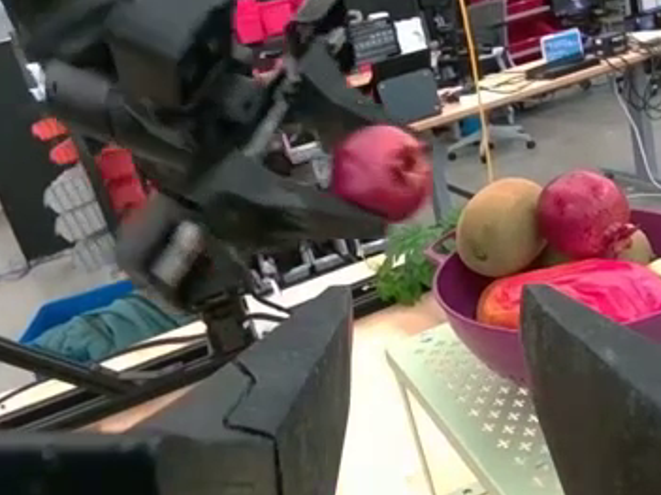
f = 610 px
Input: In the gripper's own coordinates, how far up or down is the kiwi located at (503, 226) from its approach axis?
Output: down by 7.8 centimeters
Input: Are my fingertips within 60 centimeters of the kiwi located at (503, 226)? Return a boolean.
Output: true
